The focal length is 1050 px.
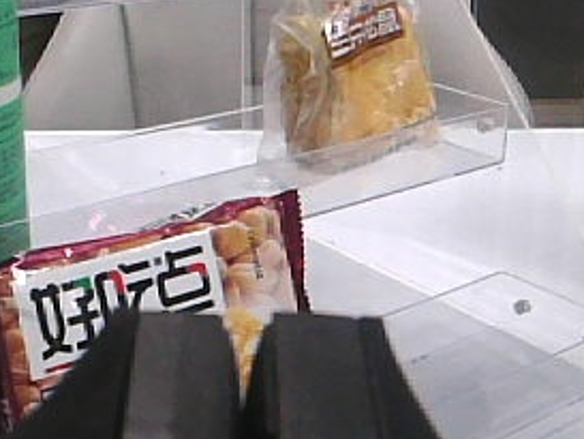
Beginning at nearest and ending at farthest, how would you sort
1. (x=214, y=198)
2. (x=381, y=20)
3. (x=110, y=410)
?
(x=110, y=410), (x=214, y=198), (x=381, y=20)

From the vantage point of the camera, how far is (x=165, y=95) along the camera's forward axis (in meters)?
1.058

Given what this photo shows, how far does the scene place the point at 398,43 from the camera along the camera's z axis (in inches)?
20.17

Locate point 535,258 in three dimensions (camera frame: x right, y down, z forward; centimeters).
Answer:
(15.5, 2.4, 68.1)

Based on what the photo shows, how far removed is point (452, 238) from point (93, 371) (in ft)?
2.045

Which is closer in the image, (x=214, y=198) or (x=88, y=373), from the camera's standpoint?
(x=88, y=373)

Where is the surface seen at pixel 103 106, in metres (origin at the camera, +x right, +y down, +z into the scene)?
(-0.187, -0.112, 1.027)

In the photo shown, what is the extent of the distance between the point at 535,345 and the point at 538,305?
51 millimetres

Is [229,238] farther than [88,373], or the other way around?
[229,238]

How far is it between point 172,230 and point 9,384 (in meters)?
0.078

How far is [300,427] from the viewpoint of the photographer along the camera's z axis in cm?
9.1

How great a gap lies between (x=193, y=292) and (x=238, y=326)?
24mm

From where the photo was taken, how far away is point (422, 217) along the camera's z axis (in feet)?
2.450

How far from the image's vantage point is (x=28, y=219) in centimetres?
38.1

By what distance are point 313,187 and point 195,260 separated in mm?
109

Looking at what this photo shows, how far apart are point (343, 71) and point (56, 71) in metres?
0.562

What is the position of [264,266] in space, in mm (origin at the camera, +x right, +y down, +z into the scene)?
(-11, 18, 406)

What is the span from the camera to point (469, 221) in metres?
0.739

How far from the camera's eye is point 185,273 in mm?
383

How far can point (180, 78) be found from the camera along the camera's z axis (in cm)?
105.4

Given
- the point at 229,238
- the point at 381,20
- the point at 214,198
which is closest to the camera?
the point at 229,238

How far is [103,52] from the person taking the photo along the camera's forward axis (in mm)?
1023
